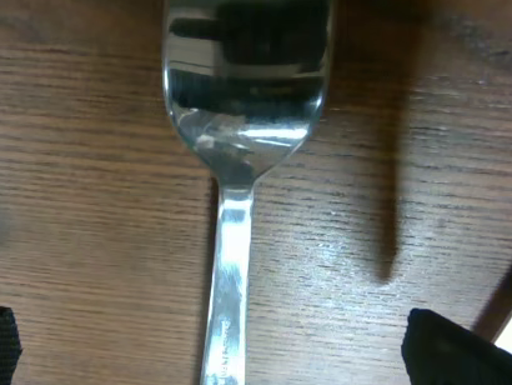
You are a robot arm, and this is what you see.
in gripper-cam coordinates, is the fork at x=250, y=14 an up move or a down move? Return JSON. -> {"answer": "up"}
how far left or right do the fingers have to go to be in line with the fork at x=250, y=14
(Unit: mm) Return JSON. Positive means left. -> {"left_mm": -8}
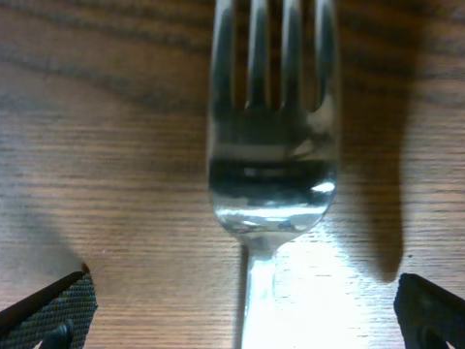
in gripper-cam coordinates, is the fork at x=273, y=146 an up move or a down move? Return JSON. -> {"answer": "up"}
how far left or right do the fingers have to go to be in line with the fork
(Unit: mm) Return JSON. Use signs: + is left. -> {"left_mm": -7}
